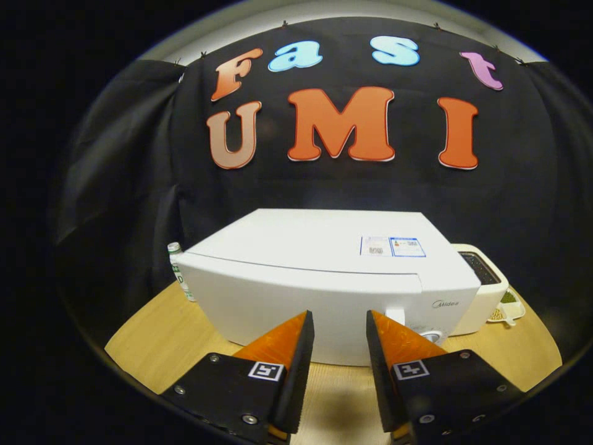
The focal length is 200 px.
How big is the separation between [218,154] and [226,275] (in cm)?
70.6

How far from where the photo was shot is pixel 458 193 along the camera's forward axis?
0.48 meters

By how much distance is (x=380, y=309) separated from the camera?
173 millimetres

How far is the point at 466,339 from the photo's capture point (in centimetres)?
22.8

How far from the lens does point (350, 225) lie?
324mm

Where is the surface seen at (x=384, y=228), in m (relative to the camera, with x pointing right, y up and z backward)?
(0.138, -0.010, -0.297)

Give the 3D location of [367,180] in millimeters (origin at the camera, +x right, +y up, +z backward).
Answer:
(213, 153, -585)

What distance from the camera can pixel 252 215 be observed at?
0.43m

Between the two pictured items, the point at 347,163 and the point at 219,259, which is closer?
the point at 219,259

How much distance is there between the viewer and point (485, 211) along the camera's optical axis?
17.93 inches

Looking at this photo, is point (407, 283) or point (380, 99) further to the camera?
point (380, 99)

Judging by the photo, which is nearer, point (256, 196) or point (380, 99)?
point (380, 99)

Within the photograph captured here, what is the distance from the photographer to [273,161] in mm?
677

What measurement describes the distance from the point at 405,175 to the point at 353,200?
191 millimetres

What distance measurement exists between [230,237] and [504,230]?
84.8 centimetres

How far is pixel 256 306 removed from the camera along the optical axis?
22.6cm

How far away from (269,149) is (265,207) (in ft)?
0.80
